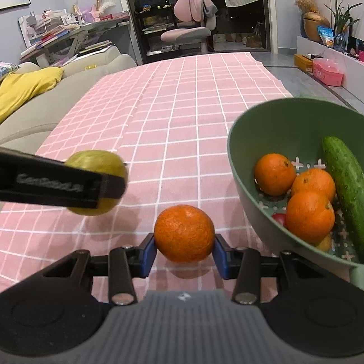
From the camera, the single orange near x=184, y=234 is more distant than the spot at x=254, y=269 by 1.9 in.
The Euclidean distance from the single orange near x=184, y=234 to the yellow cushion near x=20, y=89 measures 48.9 in.
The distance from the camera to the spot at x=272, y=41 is 80.8 in.
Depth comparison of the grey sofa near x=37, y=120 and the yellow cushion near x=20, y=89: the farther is the yellow cushion.
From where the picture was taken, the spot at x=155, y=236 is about 5.2 in away.
